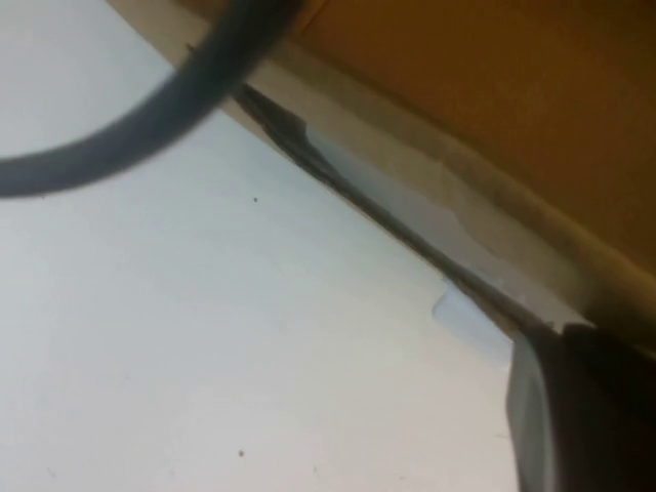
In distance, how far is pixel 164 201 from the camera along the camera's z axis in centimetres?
44.0

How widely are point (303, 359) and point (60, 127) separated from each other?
271 mm

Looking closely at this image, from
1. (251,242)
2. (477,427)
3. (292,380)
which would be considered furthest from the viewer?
(251,242)

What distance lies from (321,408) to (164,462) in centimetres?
10.5

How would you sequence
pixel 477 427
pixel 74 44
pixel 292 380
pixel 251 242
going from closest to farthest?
pixel 477 427 → pixel 292 380 → pixel 251 242 → pixel 74 44

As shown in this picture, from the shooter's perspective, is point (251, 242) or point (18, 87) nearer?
point (251, 242)

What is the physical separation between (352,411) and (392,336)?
0.164 ft

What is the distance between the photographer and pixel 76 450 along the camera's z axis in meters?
0.402

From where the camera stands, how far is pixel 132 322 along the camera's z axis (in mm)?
418

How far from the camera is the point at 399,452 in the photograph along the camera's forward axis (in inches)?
13.82

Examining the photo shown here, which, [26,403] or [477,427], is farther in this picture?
[26,403]

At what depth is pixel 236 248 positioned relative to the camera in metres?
0.415

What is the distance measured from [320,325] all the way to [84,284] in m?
0.175

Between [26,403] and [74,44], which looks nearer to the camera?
[26,403]

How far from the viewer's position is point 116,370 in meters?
0.411

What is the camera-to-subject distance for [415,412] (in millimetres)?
355

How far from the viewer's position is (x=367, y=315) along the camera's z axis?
0.379 meters

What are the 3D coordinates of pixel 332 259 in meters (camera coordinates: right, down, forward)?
(0.009, 0.000, 0.395)

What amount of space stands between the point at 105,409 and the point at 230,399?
0.087 metres

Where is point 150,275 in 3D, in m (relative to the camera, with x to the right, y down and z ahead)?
(-0.116, 0.011, 0.425)

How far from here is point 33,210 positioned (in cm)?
46.6

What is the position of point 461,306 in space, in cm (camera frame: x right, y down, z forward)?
(8.4, 2.8, 36.6)

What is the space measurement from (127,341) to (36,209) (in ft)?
0.440
